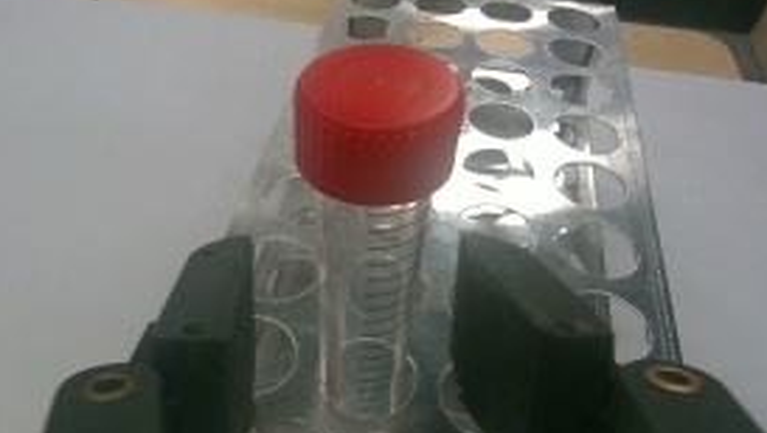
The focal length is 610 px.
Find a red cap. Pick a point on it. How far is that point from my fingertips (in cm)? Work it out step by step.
Where the fingertips would meet: pixel (359, 327), depth: about 11.2 cm
Red cap: pixel (380, 97), depth: about 7.2 cm
Forward = object depth - fingertip depth = 7.2 - 11.2 = -4.0 cm
Right of the fingertips: about -0.1 cm
Down from the fingertips: about -2.9 cm
Total distance = sqrt(forward^2 + right^2 + down^2) = sqrt((-4.0)^2 + (-0.1)^2 + (-2.9)^2) = 4.9 cm
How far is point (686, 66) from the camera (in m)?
0.381
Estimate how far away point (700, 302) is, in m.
0.235
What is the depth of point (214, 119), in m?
0.298
